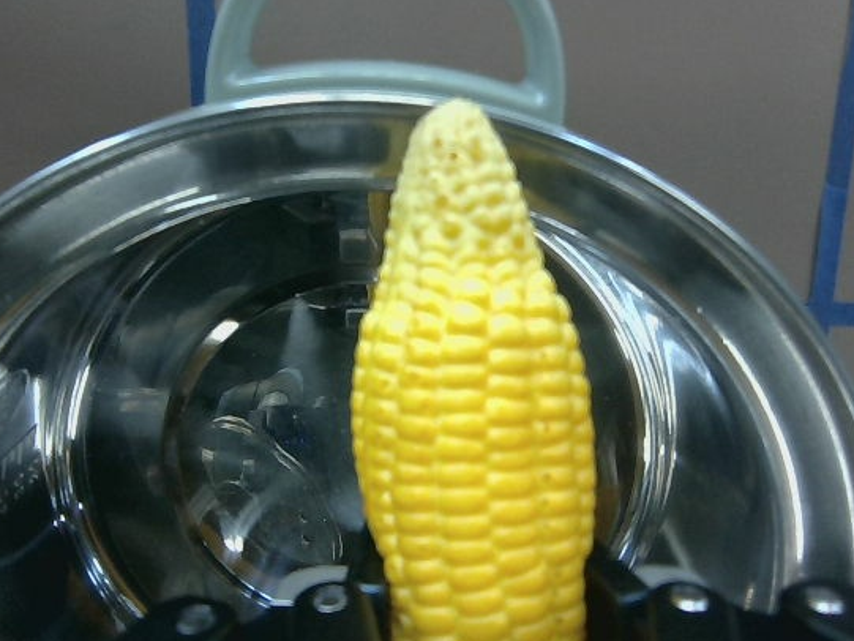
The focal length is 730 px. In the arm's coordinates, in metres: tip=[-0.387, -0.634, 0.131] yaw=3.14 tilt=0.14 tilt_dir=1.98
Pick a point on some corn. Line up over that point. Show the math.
Corn: pixel (472, 428)
Where the gripper would land: (421, 344)
Gap right in the image: about -0.004 m
Gap up in the image: about 0.044 m, ignoring height (the point only appears below the landing spot because of the viewpoint)
Image right, in the arm's axes = (cos(yaw), sin(yaw)) = (cos(3.14), sin(3.14)) = (-1.000, 0.002)
Image up, in the arm's axes = (-sin(yaw), cos(yaw)) = (-0.002, -1.000)
Move = gap right * image right + gap up * image up = -0.004 * (-1.000, 0.002) + 0.044 * (-0.002, -1.000) = (0.004, -0.044) m
Goal = tip + move = (-0.387, -0.634) + (0.004, -0.044) = (-0.383, -0.678) m
Length of the move = sqrt(0.004^2 + (-0.044)^2) = 0.044 m
Lined up to begin with (within 0.02 m)? 0.044 >= 0.02, so no
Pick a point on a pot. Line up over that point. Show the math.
Pot: pixel (128, 340)
Where the gripper would land: (421, 344)
Gap right in the image: about -0.096 m
Gap up in the image: about 0.020 m
Image right, in the arm's axes = (cos(yaw), sin(yaw)) = (cos(3.14), sin(3.14)) = (-1.000, 0.002)
Image up, in the arm's axes = (-sin(yaw), cos(yaw)) = (-0.002, -1.000)
Move = gap right * image right + gap up * image up = -0.096 * (-1.000, 0.002) + 0.020 * (-0.002, -1.000) = (0.096, -0.020) m
Goal = tip + move = (-0.387, -0.634) + (0.096, -0.020) = (-0.291, -0.654) m
Length of the move = sqrt(0.096^2 + (-0.020)^2) = 0.098 m
Lined up to begin with (within 0.02 m)? 0.098 >= 0.02, so no
